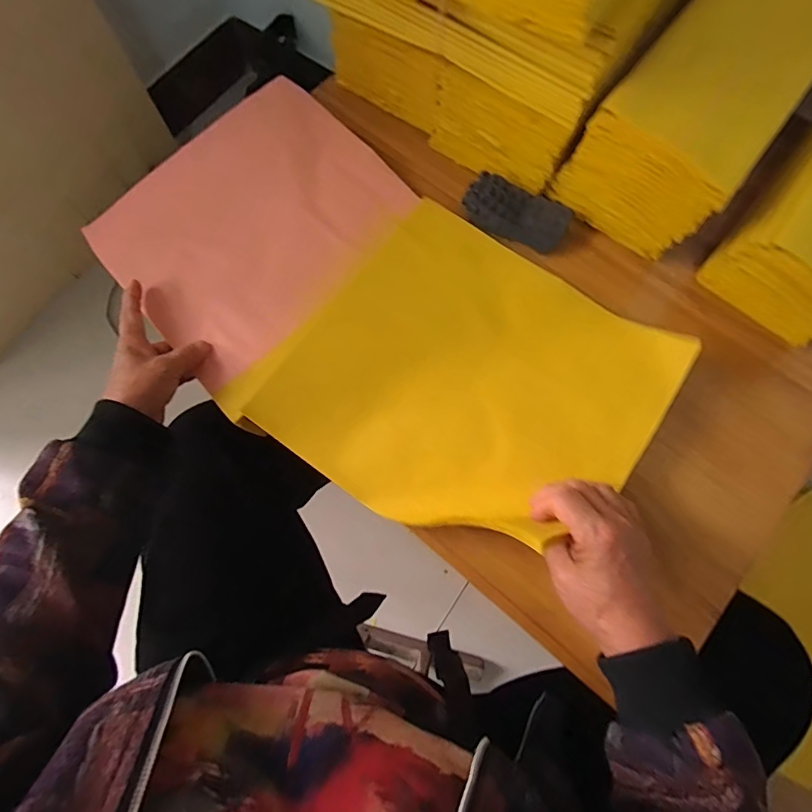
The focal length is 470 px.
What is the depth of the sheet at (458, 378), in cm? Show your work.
Endpoints: (309, 316), (628, 480)
True span ≈ 33.3 cm
Span in pixels = √((628 − 309)² + (480 − 316)²) = 359 px
Depth = focal length × true span / span in pixels = 470 × 33.3 / 359 = 43.6 cm
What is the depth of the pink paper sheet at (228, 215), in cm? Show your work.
Endpoints: (147, 315), (356, 136)
True span ≈ 29.6 cm
Span in pixels = √((356 − 147)² + (315 − 136)²) = 275 px
Depth = focal length × true span / span in pixels = 470 × 29.6 / 275 = 50.6 cm
